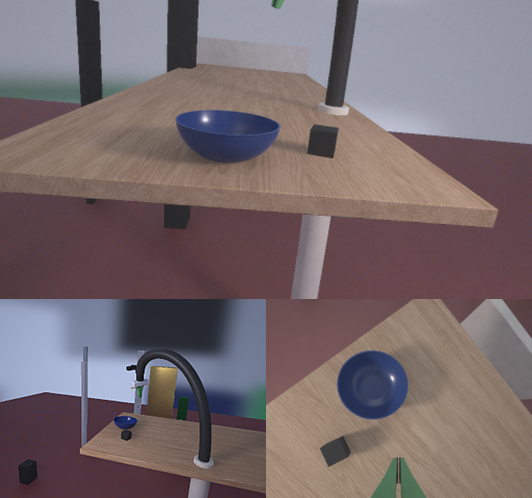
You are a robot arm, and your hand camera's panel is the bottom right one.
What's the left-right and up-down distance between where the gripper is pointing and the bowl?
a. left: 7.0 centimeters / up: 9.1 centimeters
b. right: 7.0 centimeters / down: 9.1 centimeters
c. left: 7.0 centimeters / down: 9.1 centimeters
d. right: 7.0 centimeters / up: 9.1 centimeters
a
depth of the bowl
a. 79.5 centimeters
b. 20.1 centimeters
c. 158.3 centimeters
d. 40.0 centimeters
d
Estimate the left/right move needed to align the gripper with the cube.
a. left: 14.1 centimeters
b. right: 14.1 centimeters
a
